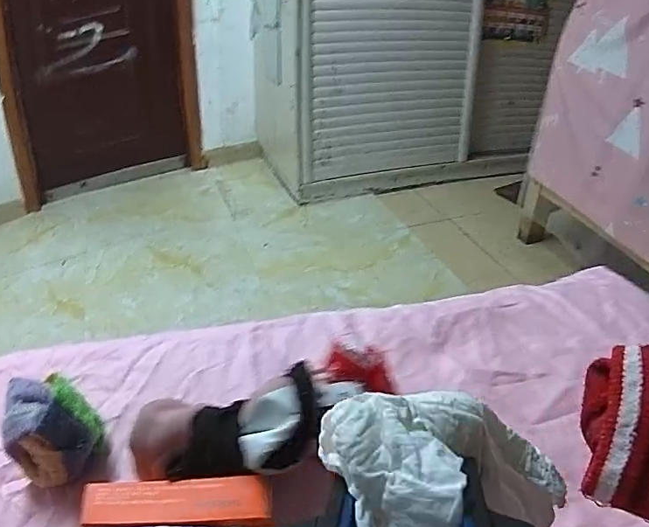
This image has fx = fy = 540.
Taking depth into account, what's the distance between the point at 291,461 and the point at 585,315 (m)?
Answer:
0.23
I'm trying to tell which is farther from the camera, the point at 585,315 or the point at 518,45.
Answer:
point at 518,45
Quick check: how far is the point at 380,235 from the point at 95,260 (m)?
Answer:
1.06
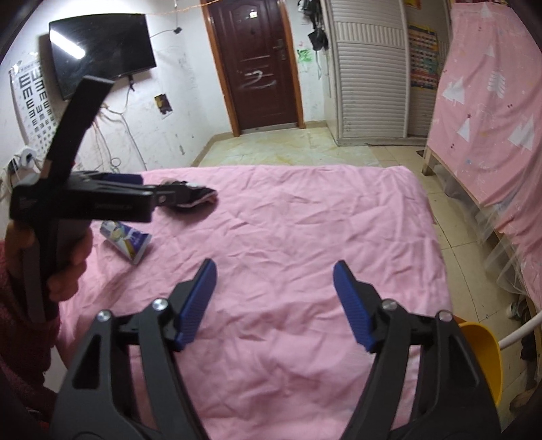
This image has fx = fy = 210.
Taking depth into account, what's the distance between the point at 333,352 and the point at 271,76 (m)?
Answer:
2.54
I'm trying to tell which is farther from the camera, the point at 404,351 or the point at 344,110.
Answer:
point at 344,110
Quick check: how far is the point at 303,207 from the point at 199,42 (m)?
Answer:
2.57
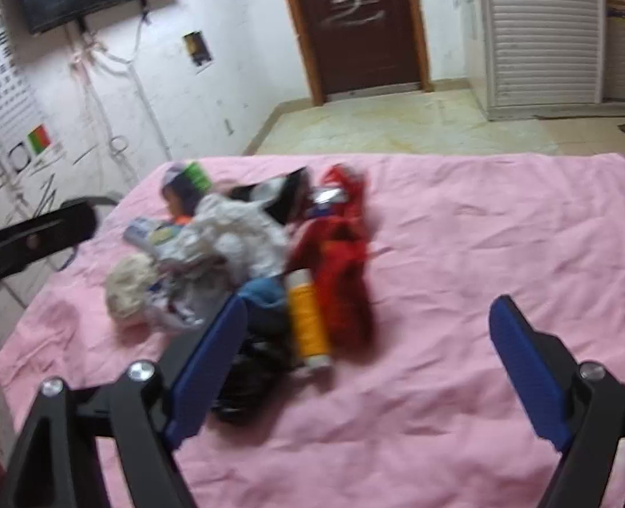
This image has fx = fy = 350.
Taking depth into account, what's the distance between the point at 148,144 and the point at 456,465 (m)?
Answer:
1.48
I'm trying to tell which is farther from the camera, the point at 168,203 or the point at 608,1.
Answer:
point at 608,1
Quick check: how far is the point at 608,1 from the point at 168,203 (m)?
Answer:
2.27
